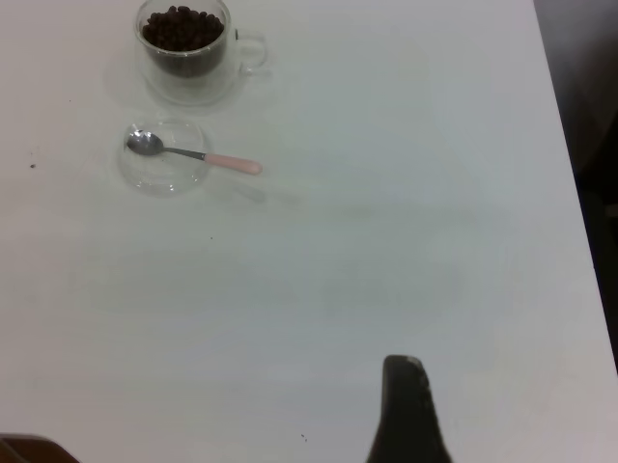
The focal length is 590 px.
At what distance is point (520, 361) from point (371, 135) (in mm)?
251

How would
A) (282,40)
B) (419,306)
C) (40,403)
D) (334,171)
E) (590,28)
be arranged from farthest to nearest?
1. (590,28)
2. (282,40)
3. (334,171)
4. (419,306)
5. (40,403)

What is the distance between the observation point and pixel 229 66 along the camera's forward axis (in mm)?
600

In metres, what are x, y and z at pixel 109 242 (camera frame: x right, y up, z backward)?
(-0.169, -0.005, -0.513)

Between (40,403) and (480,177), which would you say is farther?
(480,177)

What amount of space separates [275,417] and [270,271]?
12.2cm

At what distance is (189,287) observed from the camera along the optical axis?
49.6 centimetres

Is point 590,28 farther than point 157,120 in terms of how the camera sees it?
Yes

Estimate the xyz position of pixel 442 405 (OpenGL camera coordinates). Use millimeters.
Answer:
(107, -130, -456)

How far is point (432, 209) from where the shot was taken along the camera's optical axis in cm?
54.3

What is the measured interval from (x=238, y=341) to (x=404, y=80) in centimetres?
32.8

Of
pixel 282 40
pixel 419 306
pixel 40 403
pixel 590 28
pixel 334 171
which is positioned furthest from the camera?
pixel 590 28

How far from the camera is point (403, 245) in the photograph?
20.61 inches

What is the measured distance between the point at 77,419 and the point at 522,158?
0.456m

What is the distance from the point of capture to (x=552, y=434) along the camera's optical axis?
17.69 inches

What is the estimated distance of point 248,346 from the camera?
0.472m

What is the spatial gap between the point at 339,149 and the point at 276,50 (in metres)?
0.143

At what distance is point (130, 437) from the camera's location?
0.436m

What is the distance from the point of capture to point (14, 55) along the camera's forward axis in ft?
2.012

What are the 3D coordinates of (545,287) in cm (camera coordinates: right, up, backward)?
(20.7, -4.4, -50.9)

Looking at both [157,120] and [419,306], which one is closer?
[419,306]

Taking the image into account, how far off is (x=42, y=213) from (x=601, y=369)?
19.25 inches

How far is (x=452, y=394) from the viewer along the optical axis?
1.511 feet
